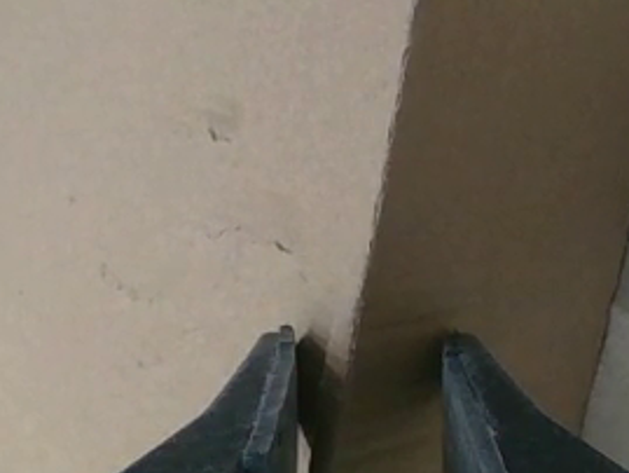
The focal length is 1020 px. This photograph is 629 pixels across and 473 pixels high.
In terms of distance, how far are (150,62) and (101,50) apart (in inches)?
0.75

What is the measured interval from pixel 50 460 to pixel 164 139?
79mm

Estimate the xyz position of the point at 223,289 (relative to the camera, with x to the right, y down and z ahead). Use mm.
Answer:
(-14, 8, 163)

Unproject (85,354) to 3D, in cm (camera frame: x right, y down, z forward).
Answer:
(-4.4, 2.2, 20.2)

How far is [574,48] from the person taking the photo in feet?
0.485

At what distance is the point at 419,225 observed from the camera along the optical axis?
0.454ft

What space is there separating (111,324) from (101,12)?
0.059 metres

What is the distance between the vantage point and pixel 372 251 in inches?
5.29

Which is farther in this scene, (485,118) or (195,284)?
(195,284)

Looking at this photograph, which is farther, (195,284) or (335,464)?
(195,284)

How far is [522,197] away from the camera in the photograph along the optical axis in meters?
0.151

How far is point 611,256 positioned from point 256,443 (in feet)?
0.312

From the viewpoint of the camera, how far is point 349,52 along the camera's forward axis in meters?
0.136

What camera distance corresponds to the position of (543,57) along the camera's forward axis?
0.472 feet

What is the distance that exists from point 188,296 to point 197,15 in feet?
0.152

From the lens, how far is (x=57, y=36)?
0.211 meters

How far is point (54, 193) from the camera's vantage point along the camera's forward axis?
21.2cm

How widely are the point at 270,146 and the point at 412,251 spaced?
0.028 meters

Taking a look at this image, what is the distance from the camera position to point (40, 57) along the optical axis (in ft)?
0.712

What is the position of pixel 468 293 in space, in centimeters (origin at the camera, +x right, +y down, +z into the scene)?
(2.3, 0.8, 14.9)
